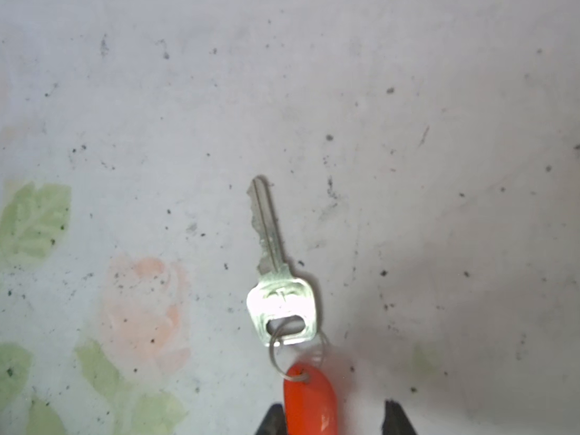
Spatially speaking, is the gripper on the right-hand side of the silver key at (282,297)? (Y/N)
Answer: Y
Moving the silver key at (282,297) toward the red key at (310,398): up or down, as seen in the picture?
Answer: down
